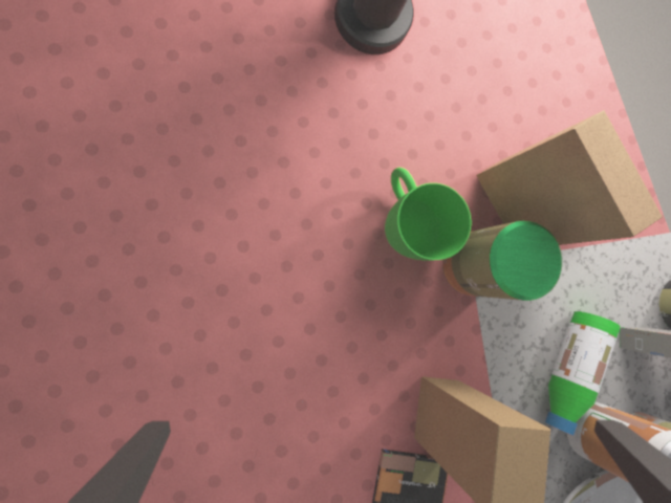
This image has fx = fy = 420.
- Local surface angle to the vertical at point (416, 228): 90°
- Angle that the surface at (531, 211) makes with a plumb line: 0°
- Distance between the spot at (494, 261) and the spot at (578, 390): 201 mm
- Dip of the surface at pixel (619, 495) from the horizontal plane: 0°
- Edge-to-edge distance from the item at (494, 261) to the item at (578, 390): 95 mm
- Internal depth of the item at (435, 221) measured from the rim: 62 mm
